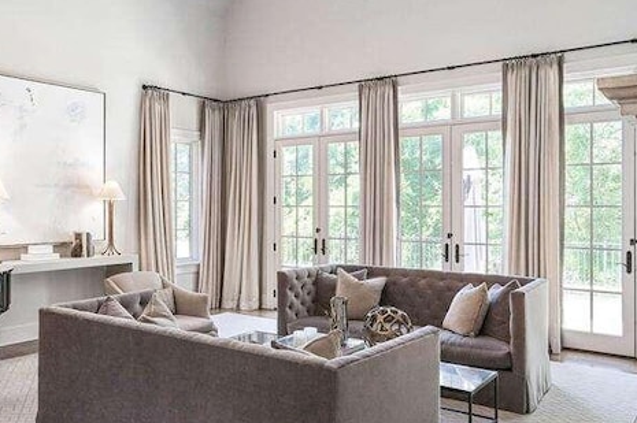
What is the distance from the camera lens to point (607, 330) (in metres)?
5.76

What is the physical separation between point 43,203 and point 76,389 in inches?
144

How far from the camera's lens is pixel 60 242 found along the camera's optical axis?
241 inches

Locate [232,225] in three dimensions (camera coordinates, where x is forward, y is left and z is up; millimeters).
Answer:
(7970, 1195, -191)

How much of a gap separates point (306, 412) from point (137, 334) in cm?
97

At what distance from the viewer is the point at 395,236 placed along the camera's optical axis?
6.76 meters

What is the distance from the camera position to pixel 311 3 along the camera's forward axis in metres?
7.56

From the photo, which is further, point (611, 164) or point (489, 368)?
point (611, 164)

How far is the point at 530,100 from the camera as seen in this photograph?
5897mm

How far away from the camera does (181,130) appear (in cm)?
770

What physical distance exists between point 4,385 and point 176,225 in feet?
11.8

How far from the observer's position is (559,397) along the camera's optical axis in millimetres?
4431

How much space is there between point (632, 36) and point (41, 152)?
5.86m

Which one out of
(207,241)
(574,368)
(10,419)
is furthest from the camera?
(207,241)

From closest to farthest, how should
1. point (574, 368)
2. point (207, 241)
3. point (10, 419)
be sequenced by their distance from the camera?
point (10, 419) < point (574, 368) < point (207, 241)

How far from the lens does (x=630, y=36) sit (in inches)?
220

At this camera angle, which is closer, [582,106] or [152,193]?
[582,106]

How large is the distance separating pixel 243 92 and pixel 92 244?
314cm

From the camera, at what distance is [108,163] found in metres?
6.72

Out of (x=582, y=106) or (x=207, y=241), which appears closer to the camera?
(x=582, y=106)

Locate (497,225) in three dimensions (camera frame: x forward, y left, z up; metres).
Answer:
(6.29, -1.88, -0.15)

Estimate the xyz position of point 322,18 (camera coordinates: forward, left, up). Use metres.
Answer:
(7.46, -0.04, 2.45)

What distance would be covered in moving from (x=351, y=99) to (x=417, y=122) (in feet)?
3.04
